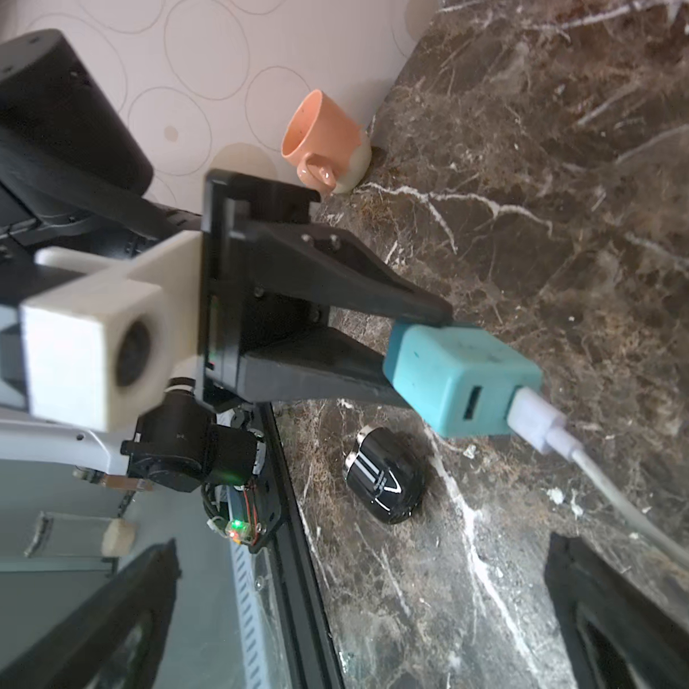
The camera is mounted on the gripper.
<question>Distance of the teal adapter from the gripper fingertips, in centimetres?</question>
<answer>5.6 cm</answer>
